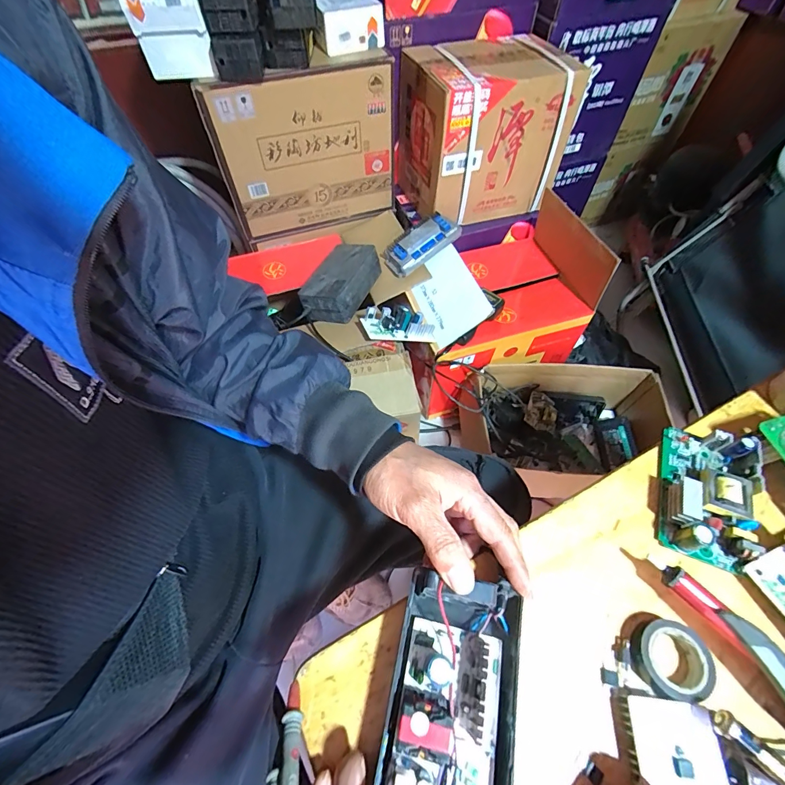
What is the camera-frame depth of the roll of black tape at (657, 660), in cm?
28.5
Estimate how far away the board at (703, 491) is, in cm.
34.6
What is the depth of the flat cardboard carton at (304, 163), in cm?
85.4
